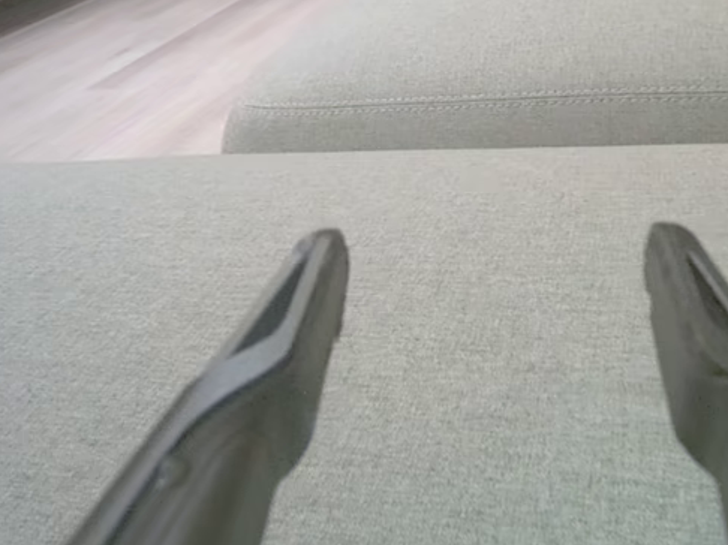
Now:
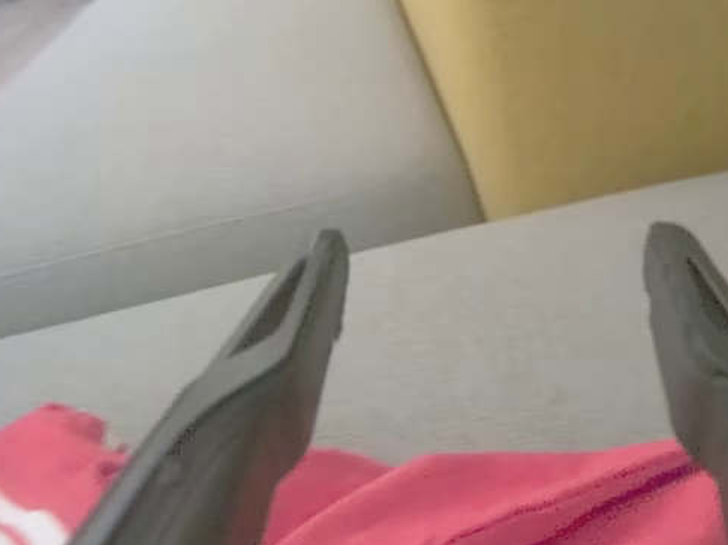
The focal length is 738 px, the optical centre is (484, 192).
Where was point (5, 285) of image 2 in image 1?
[404, 110]
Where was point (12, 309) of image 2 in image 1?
[406, 135]
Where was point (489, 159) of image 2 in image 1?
out of view
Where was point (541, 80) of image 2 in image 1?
out of view
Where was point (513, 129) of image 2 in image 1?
out of view
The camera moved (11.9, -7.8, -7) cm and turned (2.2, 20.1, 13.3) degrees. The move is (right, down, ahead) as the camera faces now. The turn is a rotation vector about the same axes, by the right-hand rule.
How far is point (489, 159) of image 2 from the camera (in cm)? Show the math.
Same point in image 1: out of view, so can't triangulate
Depth by eye ≈ 61.6 cm
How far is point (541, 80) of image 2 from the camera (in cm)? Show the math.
Same point in image 1: out of view, so can't triangulate
Depth by eye ≈ 53.4 cm
